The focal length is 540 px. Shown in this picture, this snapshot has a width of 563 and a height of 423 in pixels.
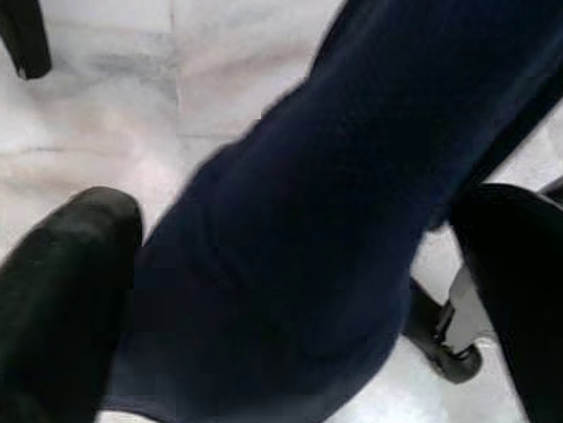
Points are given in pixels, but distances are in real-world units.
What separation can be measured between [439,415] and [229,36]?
2.162 ft

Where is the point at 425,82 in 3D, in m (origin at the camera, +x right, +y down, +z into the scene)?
(0.018, -0.016, 0.068)

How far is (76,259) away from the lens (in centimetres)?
7.0

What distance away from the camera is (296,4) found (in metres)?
0.942

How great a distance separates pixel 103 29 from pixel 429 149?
2.972 ft

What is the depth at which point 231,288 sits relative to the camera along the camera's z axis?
81mm

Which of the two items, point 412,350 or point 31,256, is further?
point 412,350

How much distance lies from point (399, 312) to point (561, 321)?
2.4 centimetres

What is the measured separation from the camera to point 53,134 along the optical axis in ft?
2.620

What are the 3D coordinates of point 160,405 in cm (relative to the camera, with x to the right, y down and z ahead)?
(-2.4, 3.9, 10.9)

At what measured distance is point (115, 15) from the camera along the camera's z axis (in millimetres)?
881

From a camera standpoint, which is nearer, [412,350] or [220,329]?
[220,329]

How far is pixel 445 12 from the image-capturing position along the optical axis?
0.066 metres

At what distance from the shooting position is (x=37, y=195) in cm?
76.5

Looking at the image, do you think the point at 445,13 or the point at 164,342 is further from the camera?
the point at 164,342

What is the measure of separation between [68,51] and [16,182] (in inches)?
9.26

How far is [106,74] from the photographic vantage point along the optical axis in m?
0.842

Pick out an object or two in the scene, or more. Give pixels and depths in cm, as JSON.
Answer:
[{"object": "navy sleeve", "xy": [367, 210], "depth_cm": 7.4}]
